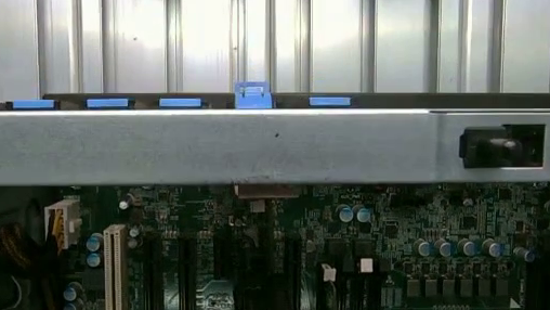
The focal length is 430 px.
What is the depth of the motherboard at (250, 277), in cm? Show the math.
Actual size ≈ 27.5 cm
Endpoints: (62, 277), (525, 277)
Size in pixels = 525 - 62 = 463 px
Depth = focal length × actual size / size in pixels = 430 × 27.5 / 463 = 25.5 cm
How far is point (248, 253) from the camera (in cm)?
24.9
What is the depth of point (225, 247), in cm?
25.0
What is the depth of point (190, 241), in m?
0.25
